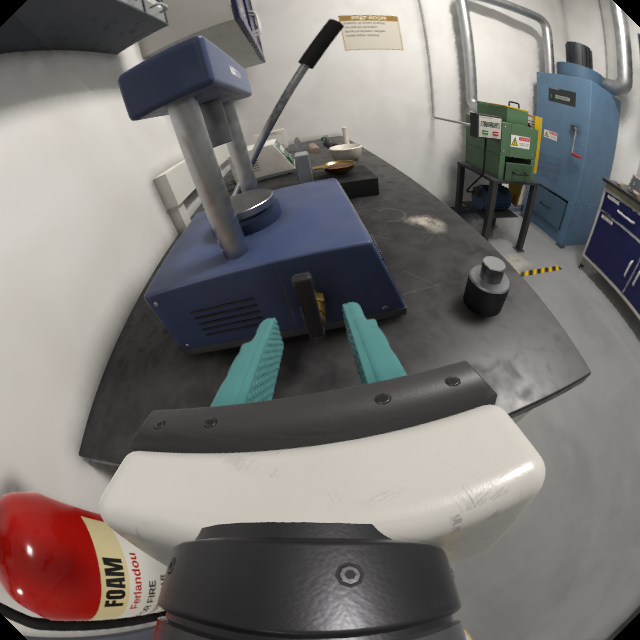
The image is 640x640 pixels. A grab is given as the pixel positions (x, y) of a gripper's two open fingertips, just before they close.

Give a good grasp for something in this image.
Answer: [[461, 273], [515, 294]]

